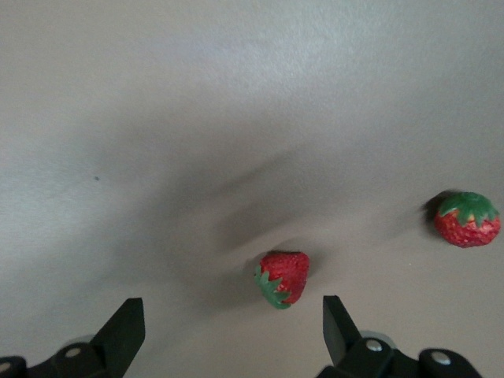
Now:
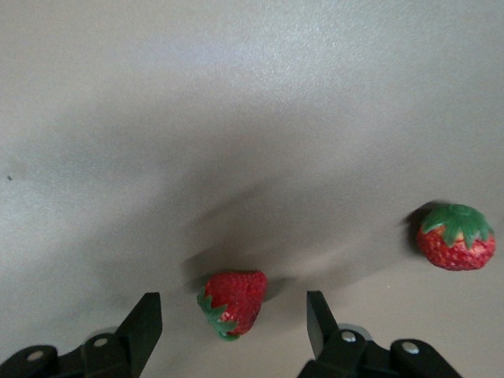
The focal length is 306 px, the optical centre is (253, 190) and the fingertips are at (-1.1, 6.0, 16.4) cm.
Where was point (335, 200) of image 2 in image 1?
[358, 189]
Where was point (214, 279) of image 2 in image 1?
[268, 258]
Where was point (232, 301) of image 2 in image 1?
[285, 275]
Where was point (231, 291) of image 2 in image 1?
[283, 268]
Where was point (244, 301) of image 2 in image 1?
[294, 275]
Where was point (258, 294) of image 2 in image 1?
[304, 270]
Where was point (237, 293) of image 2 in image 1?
[288, 269]
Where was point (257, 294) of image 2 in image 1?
[304, 270]
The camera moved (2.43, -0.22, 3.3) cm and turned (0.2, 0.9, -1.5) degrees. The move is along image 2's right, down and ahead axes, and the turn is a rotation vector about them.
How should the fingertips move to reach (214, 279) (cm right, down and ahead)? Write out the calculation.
Same point in image 1: (268, 258)
Lens distortion: small
Corrected for the turn = (268, 258) rotated by (-0.2, -0.9, 1.5) degrees = (261, 259)
Shift in x = 261 - 214 = 47 px
Pixels from centre = 261 - 253 = 8 px
Depth = (focal length · move right - pixels from centre · move ahead) / shift = (306 · 2.43 - 8 · 3.3) / 47 = (743.58 - 26.4) / 47 = 717.18 / 47 = 15.3 cm
Right of the camera = (x - centre x) · depth / focal length = (214 - 253) · 15.3 / 306 = -2.0 cm
Down from the camera = (y - centre y) · depth / focal length = (279 - 190) · 15.3 / 306 = 4.5 cm
Offset = (right, down, depth) - fingertips = (-2.0, 4.5, 15.3) - (-1.1, 6.0, 16.4) = (-0.9, -1.5, -1.1) cm
Would closing now pinch that exact spot? maybe
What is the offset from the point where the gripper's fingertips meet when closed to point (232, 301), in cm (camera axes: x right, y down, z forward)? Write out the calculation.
Same point in image 1: (285, 275)
Lens distortion: small
Corrected for the turn = (285, 275) rotated by (-0.2, -0.9, 1.5) degrees = (278, 277)
Shift in x = 278 - 232 = 46 px
Pixels from centre = 278 - 253 = 25 px
Depth = (focal length · move right - pixels from centre · move ahead) / shift = (306 · 2.43 - 25 · 3.3) / 46 = (743.58 - 82.5) / 46 = 661.08 / 46 = 14.4 cm
Right of the camera = (x - centre x) · depth / focal length = (232 - 253) · 14.4 / 306 = -1.0 cm
Down from the camera = (y - centre y) · depth / focal length = (301 - 190) · 14.4 / 306 = 5.2 cm
Offset = (right, down, depth) - fingertips = (-1.0, 5.2, 14.4) - (-1.1, 6.0, 16.4) = (0.1, -0.8, -2.0) cm
Would closing now pinch that exact spot? yes
